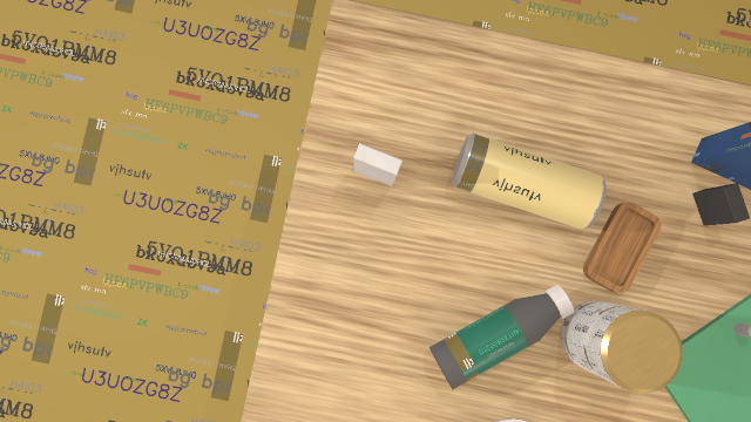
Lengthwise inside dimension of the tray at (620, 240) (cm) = 7.1 centimetres
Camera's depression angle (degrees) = 86 deg
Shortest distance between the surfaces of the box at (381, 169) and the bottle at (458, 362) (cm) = 14.9 centimetres
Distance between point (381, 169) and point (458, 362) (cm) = 19.0 centimetres
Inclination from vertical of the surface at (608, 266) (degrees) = 90 deg
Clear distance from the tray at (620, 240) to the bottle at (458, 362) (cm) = 3.3 centimetres
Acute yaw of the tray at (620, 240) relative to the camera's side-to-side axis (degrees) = 61 deg
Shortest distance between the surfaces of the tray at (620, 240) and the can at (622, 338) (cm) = 1.3 centimetres
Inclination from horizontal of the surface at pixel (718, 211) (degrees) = 90 deg
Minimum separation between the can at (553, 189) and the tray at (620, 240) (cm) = 2.1 centimetres
